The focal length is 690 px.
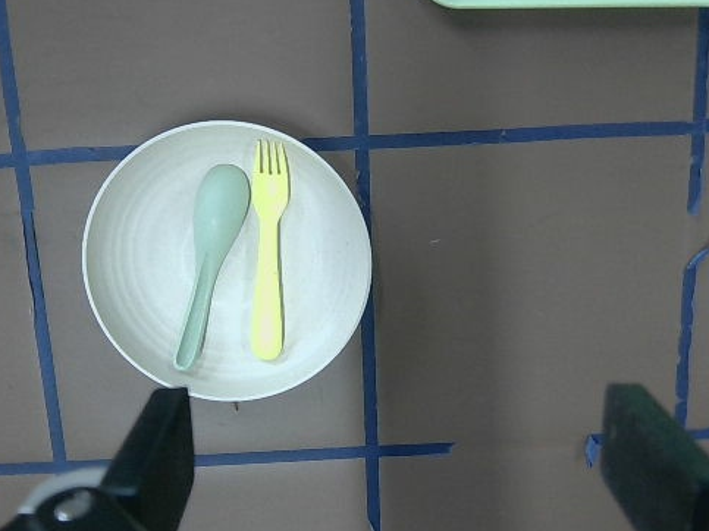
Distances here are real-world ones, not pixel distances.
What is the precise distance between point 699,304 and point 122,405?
440 millimetres

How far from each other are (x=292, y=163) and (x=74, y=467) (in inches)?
11.44

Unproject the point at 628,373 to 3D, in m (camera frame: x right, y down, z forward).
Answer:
(0.209, 0.082, 0.528)

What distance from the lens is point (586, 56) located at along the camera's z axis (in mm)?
471

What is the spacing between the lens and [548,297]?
1.679 feet

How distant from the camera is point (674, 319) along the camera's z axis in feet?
1.702

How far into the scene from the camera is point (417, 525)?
1.813 ft

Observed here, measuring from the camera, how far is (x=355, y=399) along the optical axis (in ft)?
1.732

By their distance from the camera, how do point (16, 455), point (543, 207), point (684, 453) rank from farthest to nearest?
1. point (16, 455)
2. point (543, 207)
3. point (684, 453)

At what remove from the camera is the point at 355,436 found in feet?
1.753

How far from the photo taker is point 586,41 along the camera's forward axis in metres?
0.468

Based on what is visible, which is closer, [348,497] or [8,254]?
[8,254]

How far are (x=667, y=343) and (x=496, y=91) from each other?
232 millimetres

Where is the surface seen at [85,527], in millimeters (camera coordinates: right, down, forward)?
(-37, 36, 96)

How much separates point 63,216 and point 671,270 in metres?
0.444

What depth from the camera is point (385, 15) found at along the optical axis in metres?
0.460

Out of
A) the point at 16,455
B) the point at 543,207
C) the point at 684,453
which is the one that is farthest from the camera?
the point at 16,455

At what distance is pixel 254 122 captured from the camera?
47.7cm

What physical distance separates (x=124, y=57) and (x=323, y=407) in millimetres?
291

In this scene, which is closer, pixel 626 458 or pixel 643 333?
pixel 626 458

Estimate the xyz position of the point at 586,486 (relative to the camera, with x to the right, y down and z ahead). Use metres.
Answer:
(0.182, 0.174, 0.549)

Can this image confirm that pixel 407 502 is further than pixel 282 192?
Yes

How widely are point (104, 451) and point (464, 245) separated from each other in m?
0.315
